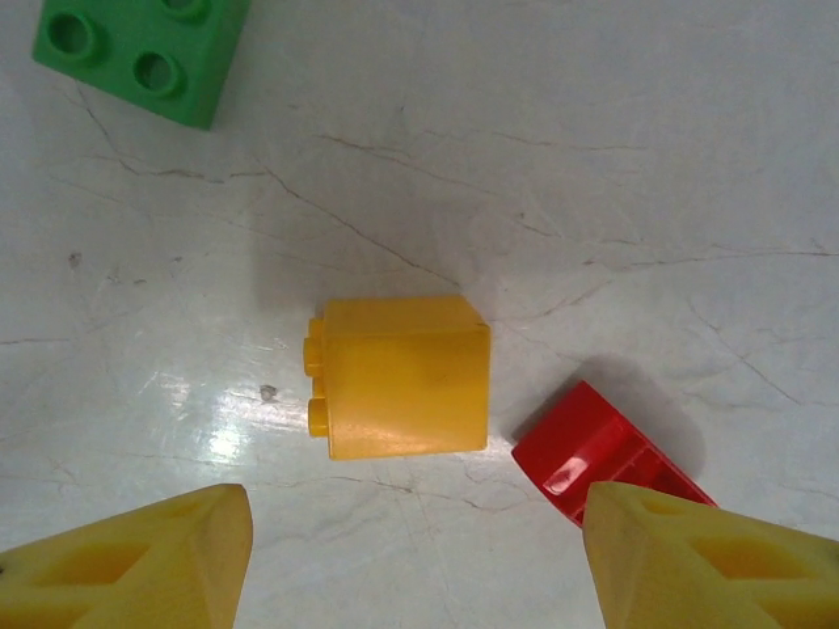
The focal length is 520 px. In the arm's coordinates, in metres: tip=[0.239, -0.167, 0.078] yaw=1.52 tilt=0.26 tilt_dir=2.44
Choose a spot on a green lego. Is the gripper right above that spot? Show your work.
Green lego: at (159, 53)
Where the gripper would land: (395, 435)
Error right in the image ≈ -0.045 m
Error up in the image ≈ 0.085 m
Image right, in the arm's axes = (cos(yaw), sin(yaw)) = (cos(1.52), sin(1.52)) = (0.051, 0.999)
Image up, in the arm's axes = (-sin(yaw), cos(yaw)) = (-0.999, 0.051)
Move = error right * image right + error up * image up = -0.045 * (0.051, 0.999) + 0.085 * (-0.999, 0.051) = (-0.087, -0.041) m
Goal = tip + move = (0.239, -0.167) + (-0.087, -0.041) = (0.152, -0.208) m
Length of the move = sqrt((-0.087)^2 + (-0.041)^2) = 0.096 m
Lined up (within 0.02 m)? 0.096 >= 0.02, so no
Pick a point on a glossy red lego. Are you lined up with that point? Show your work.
Glossy red lego: at (584, 444)
Where the gripper would land: (395, 435)
Error right in the image ≈ 0.055 m
Error up in the image ≈ -0.013 m
Image right, in the arm's axes = (cos(yaw), sin(yaw)) = (cos(1.52), sin(1.52)) = (0.051, 0.999)
Image up, in the arm's axes = (-sin(yaw), cos(yaw)) = (-0.999, 0.051)
Move = error right * image right + error up * image up = 0.055 * (0.051, 0.999) + (-0.013) * (-0.999, 0.051) = (0.016, 0.054) m
Goal = tip + move = (0.239, -0.167) + (0.016, 0.054) = (0.255, -0.113) m
Length of the move = sqrt(0.016^2 + 0.054^2) = 0.056 m
Lined up (within 0.02 m)? 0.056 >= 0.02, so no
